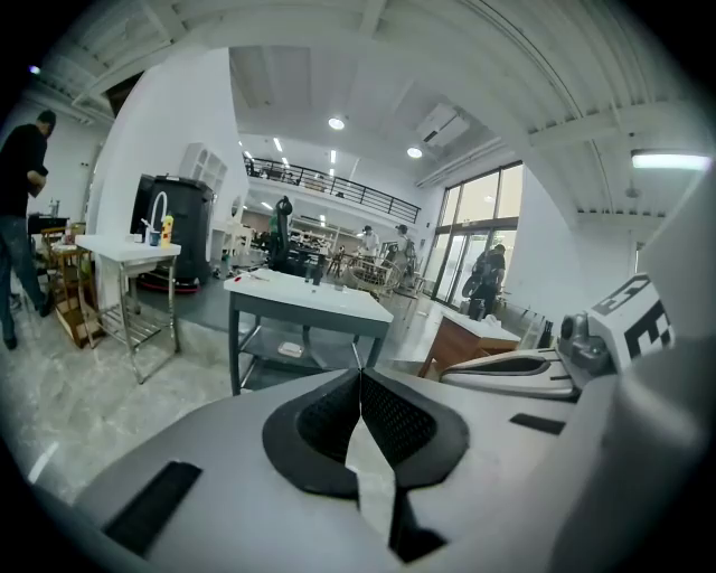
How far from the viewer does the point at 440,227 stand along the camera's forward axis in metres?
5.811

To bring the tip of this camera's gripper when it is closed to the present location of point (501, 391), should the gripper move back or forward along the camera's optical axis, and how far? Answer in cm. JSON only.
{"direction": "back", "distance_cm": 2.9}

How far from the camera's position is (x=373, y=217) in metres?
6.355

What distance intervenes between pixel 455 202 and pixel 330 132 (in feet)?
17.136

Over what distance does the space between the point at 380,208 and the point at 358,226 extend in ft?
3.828

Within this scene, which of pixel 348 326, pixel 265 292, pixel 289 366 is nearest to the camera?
pixel 265 292

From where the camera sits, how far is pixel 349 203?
19.717 feet

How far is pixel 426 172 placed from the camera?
595.1 cm

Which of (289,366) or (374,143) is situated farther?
(374,143)

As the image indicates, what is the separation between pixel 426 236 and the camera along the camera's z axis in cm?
617.9

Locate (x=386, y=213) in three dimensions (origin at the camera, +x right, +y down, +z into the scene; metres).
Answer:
(1.121, -2.891, 6.372)

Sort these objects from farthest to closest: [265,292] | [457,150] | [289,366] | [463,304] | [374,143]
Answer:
[374,143], [457,150], [463,304], [289,366], [265,292]

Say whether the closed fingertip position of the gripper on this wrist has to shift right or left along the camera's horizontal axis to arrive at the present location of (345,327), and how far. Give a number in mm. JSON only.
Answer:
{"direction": "left", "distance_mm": 62}

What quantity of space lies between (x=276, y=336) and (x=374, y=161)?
734.7 cm

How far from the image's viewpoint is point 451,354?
3.512 ft

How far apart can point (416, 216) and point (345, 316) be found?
7325 millimetres

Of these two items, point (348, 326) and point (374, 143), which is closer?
point (348, 326)

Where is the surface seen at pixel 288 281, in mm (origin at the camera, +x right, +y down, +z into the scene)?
(-367, -23, 848)

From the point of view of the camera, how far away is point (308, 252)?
1.550 meters

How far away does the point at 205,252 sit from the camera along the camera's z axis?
140.0cm

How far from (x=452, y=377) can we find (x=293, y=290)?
70.2 cm

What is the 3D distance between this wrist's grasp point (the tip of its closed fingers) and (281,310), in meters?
0.592

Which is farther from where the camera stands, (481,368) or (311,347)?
(311,347)

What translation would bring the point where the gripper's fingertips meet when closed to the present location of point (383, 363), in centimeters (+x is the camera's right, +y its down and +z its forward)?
(18.7, 55.3, 113.9)

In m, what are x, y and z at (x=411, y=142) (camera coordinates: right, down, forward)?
(1.911, -5.190, 4.903)

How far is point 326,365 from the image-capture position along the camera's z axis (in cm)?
77.6

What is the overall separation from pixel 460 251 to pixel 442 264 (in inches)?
30.20
